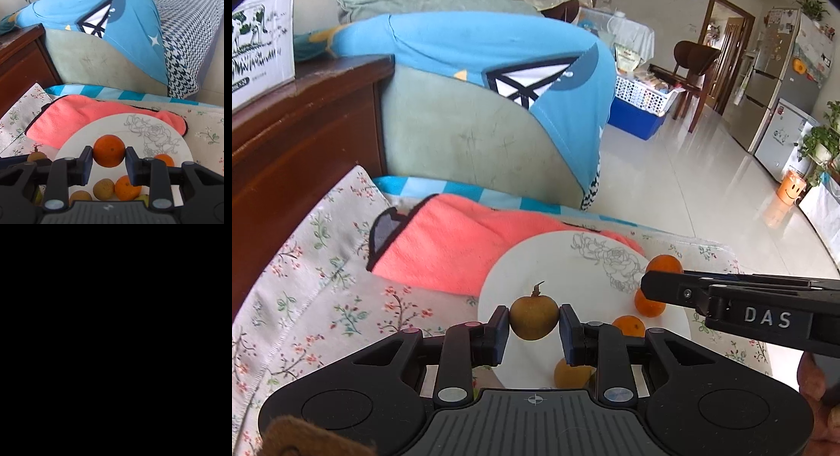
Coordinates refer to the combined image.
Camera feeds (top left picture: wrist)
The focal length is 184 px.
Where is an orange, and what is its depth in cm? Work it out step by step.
Location: (109, 154)
Endpoints: (109, 134), (109, 167)
Size in pixels = 167 - 134 = 33 px
True size ~ 2.6 cm
Depth = focal length * true size / size in pixels = 184 * 2.6 / 33 = 14.5 cm
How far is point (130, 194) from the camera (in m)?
0.196
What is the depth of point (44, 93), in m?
0.462
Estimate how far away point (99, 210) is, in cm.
5.4
